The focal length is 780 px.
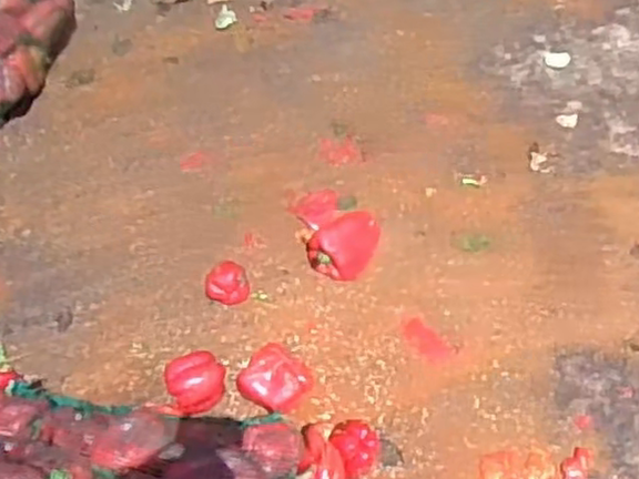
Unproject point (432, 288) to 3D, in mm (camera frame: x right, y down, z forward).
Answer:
(206, 91, 1422)

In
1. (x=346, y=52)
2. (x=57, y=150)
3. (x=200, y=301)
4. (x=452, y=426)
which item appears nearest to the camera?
(x=452, y=426)

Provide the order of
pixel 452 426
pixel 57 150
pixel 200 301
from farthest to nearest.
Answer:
pixel 57 150 > pixel 200 301 > pixel 452 426

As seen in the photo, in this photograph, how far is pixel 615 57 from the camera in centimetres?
180.3

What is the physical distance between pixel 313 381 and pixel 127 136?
29.32 inches

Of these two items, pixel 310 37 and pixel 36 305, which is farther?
pixel 310 37

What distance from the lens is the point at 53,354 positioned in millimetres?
1370

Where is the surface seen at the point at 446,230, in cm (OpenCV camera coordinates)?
(24.7, -1.8, 150.8)

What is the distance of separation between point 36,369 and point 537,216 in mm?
950

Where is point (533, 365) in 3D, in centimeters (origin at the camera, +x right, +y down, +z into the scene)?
(36.3, 21.4, 131.0)

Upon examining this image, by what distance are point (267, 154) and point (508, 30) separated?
2.260 feet

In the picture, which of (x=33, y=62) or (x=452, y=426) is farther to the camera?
(x=33, y=62)

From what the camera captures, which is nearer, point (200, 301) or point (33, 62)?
point (200, 301)

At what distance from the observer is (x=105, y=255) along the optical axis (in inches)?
59.05

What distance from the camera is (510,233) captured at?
148.0 centimetres

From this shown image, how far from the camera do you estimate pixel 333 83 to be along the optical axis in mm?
1788

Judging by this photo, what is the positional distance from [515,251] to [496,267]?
2.07 inches

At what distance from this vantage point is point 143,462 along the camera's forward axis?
3.365ft

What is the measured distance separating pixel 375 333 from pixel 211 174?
0.510m

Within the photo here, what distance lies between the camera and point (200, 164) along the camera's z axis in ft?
5.416

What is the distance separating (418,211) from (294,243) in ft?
0.837

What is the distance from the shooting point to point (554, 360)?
1312 millimetres

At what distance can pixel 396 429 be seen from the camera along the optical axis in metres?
1.249
